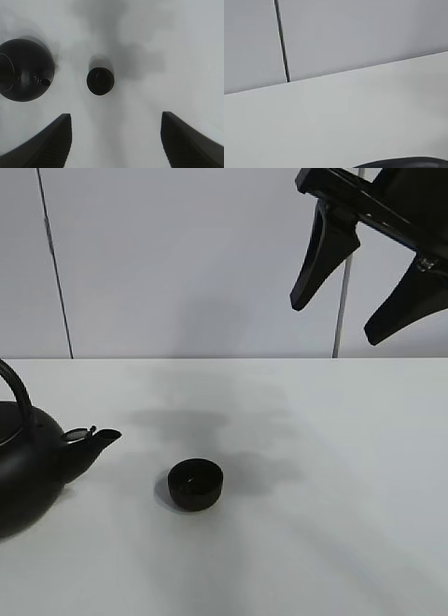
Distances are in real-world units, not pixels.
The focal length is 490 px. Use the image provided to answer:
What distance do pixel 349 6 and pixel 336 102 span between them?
0.108 metres

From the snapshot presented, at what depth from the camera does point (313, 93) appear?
568 mm

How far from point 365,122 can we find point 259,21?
15.8 centimetres

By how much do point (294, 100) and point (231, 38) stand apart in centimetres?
9.8

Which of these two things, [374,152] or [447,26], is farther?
[447,26]

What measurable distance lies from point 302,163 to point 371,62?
19.3cm

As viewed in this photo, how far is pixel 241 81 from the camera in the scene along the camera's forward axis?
0.578 m

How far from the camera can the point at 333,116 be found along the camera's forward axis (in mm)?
528

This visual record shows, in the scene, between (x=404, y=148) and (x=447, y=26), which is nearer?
(x=404, y=148)

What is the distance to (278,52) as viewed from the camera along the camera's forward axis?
56.3 centimetres

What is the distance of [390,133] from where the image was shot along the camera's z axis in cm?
49.7

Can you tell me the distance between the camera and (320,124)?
519 mm

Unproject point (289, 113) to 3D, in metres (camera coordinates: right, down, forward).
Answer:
(-0.052, 0.033, 0.539)

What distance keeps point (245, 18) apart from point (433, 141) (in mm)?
235

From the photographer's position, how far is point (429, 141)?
1.574 ft

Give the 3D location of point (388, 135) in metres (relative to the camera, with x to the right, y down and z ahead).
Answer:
(0.053, 0.053, 0.494)

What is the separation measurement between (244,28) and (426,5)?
8.36 inches

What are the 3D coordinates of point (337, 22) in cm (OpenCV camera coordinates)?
(0.1, -7.0, 56.0)

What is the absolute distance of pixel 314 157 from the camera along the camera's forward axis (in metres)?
0.477

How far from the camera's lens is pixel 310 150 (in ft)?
1.592
